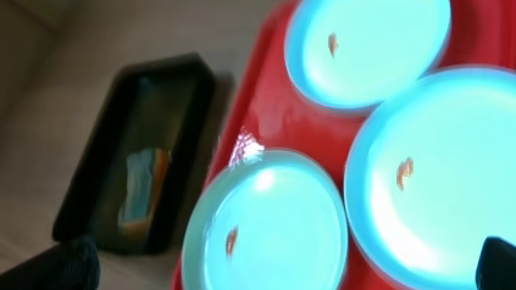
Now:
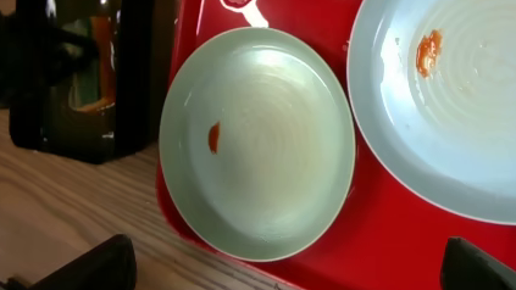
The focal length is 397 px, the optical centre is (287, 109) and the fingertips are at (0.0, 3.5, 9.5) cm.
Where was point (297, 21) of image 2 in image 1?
[309, 150]
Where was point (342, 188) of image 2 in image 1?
[334, 281]
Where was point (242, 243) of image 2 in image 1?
out of view
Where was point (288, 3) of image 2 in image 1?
[303, 137]
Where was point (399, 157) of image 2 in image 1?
[381, 250]
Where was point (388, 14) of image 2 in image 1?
[375, 144]
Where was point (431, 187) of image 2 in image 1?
[405, 274]
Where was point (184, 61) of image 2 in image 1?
[217, 175]
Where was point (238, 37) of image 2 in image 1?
[264, 157]
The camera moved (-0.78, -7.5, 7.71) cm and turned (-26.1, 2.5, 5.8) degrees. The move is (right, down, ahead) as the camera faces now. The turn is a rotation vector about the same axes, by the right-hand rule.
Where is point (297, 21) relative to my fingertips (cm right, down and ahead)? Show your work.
Match in image 1: (309, 150)
Lens distortion: small
Corrected for the turn = (309, 150) rotated by (26.1, -2.5, -5.8) degrees = (287, -38)
Shift in y = -38 - 21 = -59 px
Pixels from centre = -38 - 109 = -147 px
Depth = (focal length * move down - pixels from centre * move ahead) / shift = (397 * (-7.5) - (-147) * 7.71) / (-59) = (-2977.5 - (-1133.37)) / (-59) = -1844.13 / (-59) = 31.3 cm
Right of the camera = (x - centre x) * depth / focal length = (297 - 287) * 31.3 / 397 = 0.8 cm
Down from the camera = (y - centre y) * depth / focal length = (21 - 109) * 31.3 / 397 = -6.9 cm
Offset = (right, down, depth) - fingertips = (0.8, -6.9, 31.3) - (0.0, 3.5, 9.5) = (0.8, -10.4, 21.8) cm
Would closing now pinch that exact spot? no
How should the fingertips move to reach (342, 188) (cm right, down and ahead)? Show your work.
Match in image 1: (334, 281)
Lens distortion: small
Corrected for the turn = (334, 281) rotated by (26.1, -2.5, -5.8) degrees = (320, 86)
Shift in y = 86 - 188 = -102 px
Pixels from centre = 86 - 109 = -23 px
Depth = (focal length * move down - pixels from centre * move ahead) / shift = (397 * (-7.5) - (-23) * 7.71) / (-102) = (-2977.5 - (-177.33)) / (-102) = -2800.17 / (-102) = 27.5 cm
Right of the camera = (x - centre x) * depth / focal length = (342 - 287) * 27.5 / 397 = 3.8 cm
Down from the camera = (y - centre y) * depth / focal length = (188 - 109) * 27.5 / 397 = 5.5 cm
Offset = (right, down, depth) - fingertips = (3.8, 5.5, 27.5) - (0.0, 3.5, 9.5) = (3.8, 2.0, 18.0) cm
Would closing now pinch that exact spot? no
